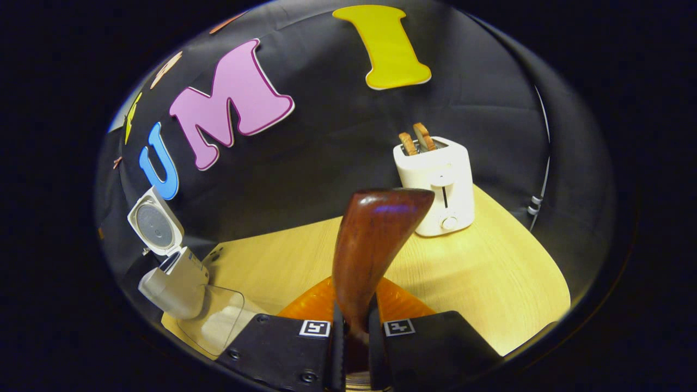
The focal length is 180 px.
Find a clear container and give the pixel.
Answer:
(218, 321)

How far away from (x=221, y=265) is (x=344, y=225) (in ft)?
2.28

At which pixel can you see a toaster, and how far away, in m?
[438, 185], 0.232 m

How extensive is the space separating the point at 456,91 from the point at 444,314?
0.47 m

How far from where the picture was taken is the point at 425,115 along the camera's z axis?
13.36 inches

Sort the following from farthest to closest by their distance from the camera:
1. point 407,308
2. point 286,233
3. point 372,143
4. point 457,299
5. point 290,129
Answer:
1. point 286,233
2. point 372,143
3. point 290,129
4. point 457,299
5. point 407,308

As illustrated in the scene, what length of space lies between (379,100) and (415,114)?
9.4 cm

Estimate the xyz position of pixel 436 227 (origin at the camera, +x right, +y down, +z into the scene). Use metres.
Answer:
(0.152, 0.054, 0.275)

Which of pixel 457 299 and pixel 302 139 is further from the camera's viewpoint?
pixel 302 139

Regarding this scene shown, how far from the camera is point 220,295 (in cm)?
32.2

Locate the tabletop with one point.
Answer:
[490, 283]

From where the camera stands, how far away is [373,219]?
6.4 cm

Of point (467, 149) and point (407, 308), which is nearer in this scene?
point (407, 308)

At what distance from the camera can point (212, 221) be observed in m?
0.53

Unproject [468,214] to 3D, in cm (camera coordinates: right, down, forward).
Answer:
(20.5, 2.7, 25.3)

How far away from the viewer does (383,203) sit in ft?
0.21

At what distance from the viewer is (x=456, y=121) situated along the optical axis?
1.073 feet

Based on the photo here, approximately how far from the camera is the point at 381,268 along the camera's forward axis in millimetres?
70

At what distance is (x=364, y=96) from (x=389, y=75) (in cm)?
8.2

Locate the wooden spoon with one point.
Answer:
[375,245]

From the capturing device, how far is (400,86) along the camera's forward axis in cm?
29.4
